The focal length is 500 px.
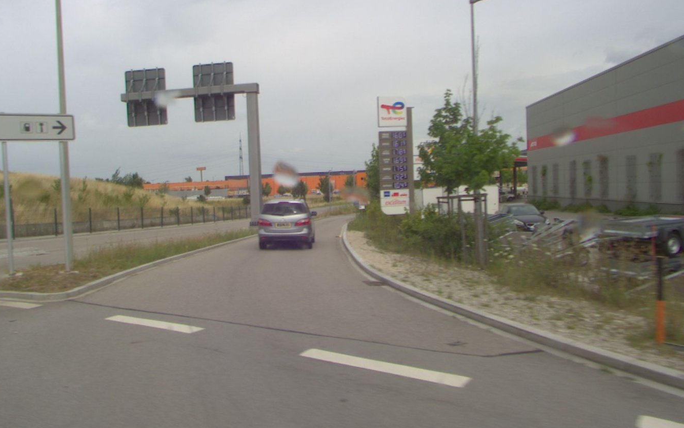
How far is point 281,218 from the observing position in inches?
606

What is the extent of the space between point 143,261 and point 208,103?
1682 centimetres

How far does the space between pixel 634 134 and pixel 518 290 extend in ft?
92.3

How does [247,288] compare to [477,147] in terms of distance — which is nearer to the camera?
[247,288]

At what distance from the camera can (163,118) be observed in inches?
1065

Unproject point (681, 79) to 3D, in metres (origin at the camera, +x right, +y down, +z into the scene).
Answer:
(17.05, -6.55, 27.31)

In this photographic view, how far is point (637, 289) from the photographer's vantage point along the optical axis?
7577 millimetres

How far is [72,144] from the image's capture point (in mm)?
9599

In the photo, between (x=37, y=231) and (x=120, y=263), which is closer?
(x=120, y=263)

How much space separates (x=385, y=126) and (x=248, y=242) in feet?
28.6

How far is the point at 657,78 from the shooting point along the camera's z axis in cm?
2925

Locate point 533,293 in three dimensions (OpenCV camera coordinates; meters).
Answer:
(2.95, 1.19, 8.24)

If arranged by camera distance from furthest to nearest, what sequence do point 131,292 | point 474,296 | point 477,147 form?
1. point 477,147
2. point 131,292
3. point 474,296

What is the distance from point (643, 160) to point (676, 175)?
307 centimetres

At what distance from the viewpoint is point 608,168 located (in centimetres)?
3501

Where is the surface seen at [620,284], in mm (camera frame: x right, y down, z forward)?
(4350, 1059, 8493)

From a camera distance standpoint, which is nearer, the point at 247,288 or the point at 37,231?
the point at 247,288

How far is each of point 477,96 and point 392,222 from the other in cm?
1421

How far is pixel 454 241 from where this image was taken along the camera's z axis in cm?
1637

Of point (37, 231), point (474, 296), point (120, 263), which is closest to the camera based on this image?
point (474, 296)

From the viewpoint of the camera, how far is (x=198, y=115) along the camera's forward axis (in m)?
26.9

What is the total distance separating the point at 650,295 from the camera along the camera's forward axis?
24.5 ft

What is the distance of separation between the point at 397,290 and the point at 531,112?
4460 centimetres
